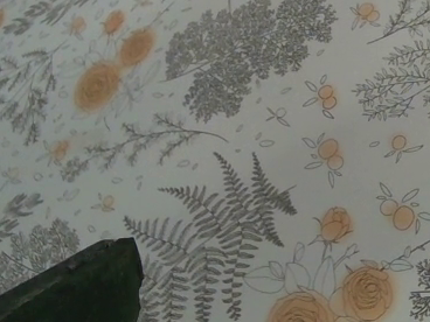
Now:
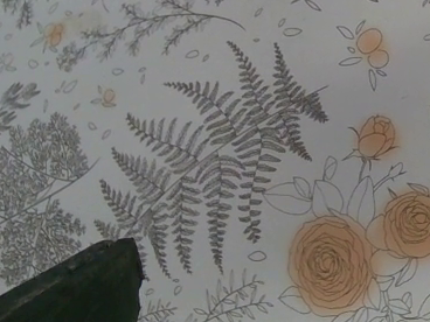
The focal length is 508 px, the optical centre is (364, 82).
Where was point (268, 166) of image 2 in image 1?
[247, 253]
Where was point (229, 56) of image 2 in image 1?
[215, 164]
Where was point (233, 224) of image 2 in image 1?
[217, 306]
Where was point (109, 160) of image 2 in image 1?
hidden
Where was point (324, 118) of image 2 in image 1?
[293, 211]
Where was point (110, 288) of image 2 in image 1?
on the gripper
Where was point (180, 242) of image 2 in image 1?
out of view
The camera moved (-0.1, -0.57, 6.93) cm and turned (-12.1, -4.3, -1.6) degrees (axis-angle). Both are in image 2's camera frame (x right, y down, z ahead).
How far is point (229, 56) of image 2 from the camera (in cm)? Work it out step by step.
Match in image 1: (215, 164)
Lens distortion: small
Without the rotation = (215, 164) rotated by (12.1, 4.3, 1.6) degrees = (256, 52)
Parallax in x = 256 - 229 = 27 px
Pixels from centre = 256 - 364 = -108 px
Depth = (focal length * move right - pixels from centre * move ahead) / parallax = (508 * (-0.1) - (-108) * 6.93) / 27 = (-50.8 - (-748.44)) / 27 = 697.64 / 27 = 25.8 cm
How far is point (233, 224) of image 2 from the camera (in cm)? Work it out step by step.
Match in image 1: (217, 306)
Lens distortion: small
Without the rotation = (217, 306) rotated by (12.1, 4.3, 1.6) degrees = (261, 181)
Parallax in y = 181 - 224 = -43 px
Pixels from centre = 181 - 82 = 99 px
Depth = (focal length * move down - pixels from centre * move ahead) / parallax = (508 * (-0.57) - 99 * 6.93) / (-43) = (-289.56 - 686.07) / (-43) = -975.63 / (-43) = 22.7 cm
